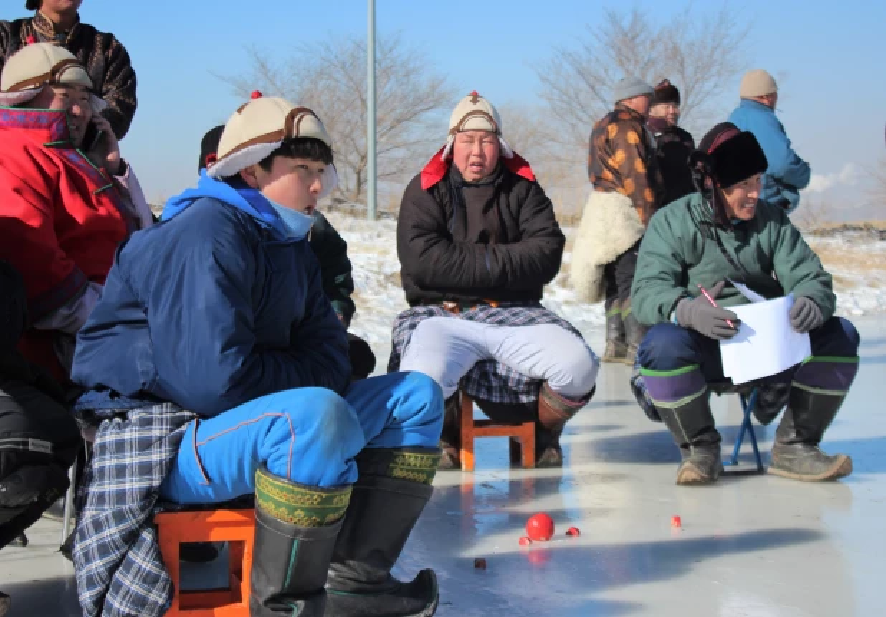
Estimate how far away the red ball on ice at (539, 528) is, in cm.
344.5
